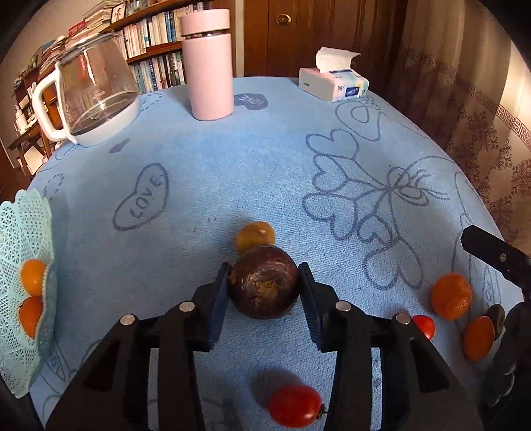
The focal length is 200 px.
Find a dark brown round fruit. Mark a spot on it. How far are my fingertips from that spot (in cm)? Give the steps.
Where the fingertips would meet: at (263, 270), depth ≈ 13.1 cm
Dark brown round fruit: at (262, 278), depth ≈ 9.9 cm
Ahead = object depth - fingertip depth = 9.9 - 13.1 = -3.2 cm
Right of the fingertips ≈ 0.0 cm
Down from the fingertips ≈ -0.4 cm
Straight-line distance = sqrt(ahead^2 + right^2 + down^2) = sqrt((-3.2)^2 + 0.0^2 + (-0.4)^2) = 3.2 cm
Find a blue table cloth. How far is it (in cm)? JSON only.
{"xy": [358, 195], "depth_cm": 17.9}
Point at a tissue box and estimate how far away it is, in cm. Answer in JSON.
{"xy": [336, 86], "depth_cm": 28.6}
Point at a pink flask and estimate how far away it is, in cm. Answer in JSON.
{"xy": [207, 53], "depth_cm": 18.0}
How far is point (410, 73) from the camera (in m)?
0.530
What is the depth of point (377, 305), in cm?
11.9
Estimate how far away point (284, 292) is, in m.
0.100
